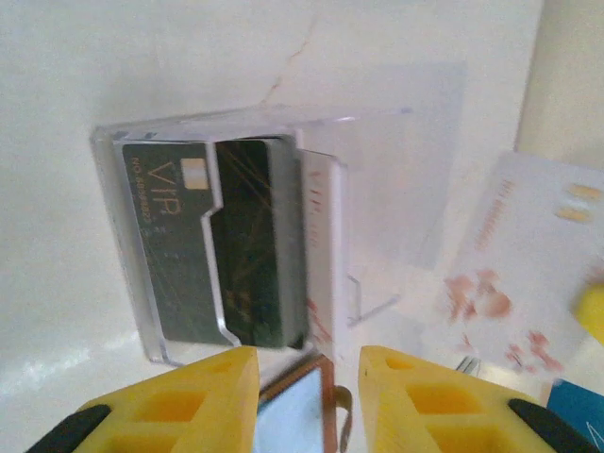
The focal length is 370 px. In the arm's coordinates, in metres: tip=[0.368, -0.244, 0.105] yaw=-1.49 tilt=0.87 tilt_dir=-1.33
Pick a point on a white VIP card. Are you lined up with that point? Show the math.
White VIP card: pixel (531, 252)
Spot straight below the gripper: (141, 270)
Gap right in the image ≈ 0.076 m
Gap up in the image ≈ 0.014 m
Image right, in the arm's axes = (cos(yaw), sin(yaw)) = (cos(-1.49), sin(-1.49)) = (0.081, -0.997)
Image up, in the arm's axes = (-sin(yaw), cos(yaw)) = (0.997, 0.081)
Move = gap right × image right + gap up × image up = 0.076 × (0.081, -0.997) + 0.014 × (0.997, 0.081) = (0.020, -0.075) m
Target = tip + move = (0.368, -0.244) + (0.020, -0.075) = (0.388, -0.319) m
Length of the move = √(0.020² + (-0.075)²) = 0.078 m
Lined up (within 0.02 m)? 0.078 ≥ 0.02, so no
